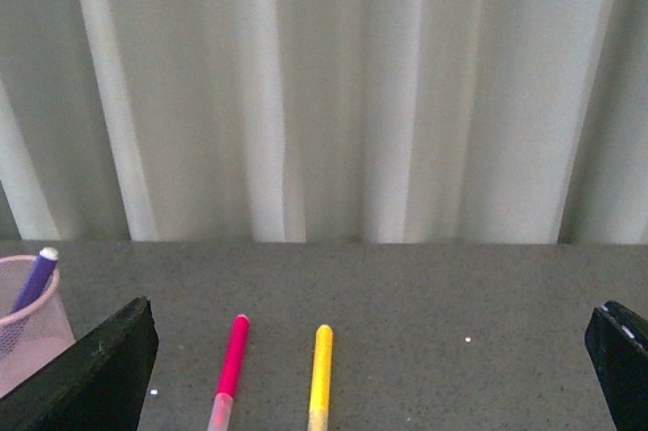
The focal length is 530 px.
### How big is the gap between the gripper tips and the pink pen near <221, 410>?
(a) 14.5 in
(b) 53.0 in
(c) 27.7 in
(a) 14.5 in

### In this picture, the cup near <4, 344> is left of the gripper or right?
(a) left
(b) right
(a) left

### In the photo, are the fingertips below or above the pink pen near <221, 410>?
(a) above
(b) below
(a) above

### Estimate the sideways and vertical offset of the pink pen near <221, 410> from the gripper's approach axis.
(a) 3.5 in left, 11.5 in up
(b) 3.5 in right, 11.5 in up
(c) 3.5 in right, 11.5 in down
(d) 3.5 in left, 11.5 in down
(d) 3.5 in left, 11.5 in down

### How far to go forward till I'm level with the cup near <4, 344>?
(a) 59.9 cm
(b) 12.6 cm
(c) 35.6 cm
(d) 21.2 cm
(d) 21.2 cm

